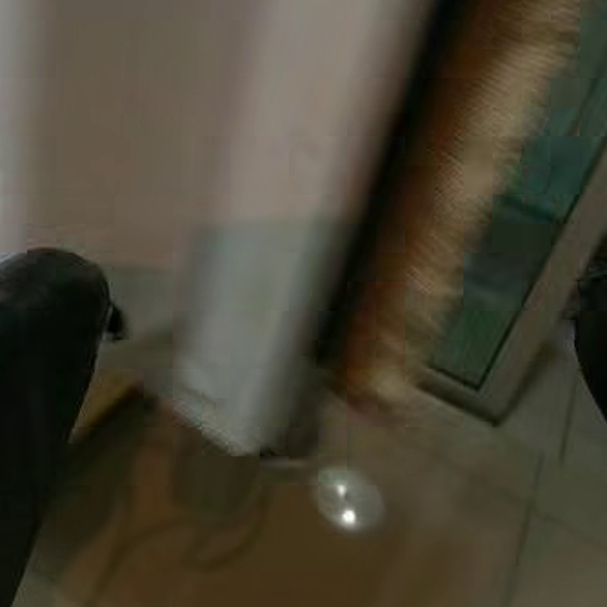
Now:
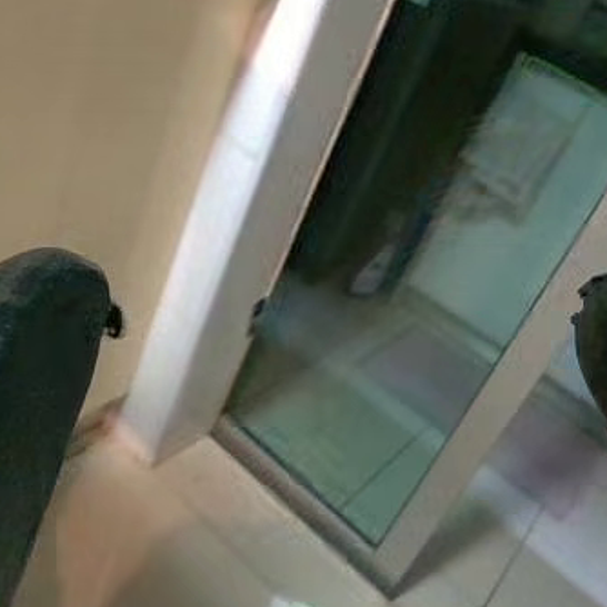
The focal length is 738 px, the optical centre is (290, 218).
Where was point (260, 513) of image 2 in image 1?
hidden
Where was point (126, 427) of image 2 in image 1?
hidden
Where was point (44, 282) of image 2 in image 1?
on the gripper
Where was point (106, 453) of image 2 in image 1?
hidden
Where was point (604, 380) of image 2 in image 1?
on the gripper
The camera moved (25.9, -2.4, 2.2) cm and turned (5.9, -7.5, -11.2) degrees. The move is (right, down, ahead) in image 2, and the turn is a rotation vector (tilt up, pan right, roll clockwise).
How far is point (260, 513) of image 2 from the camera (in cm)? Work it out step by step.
Same point in image 1: hidden, so can't triangulate
Depth by eye ≈ 113.3 cm
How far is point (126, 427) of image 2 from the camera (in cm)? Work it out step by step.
Same point in image 1: hidden, so can't triangulate
Depth by eye ≈ 107.8 cm
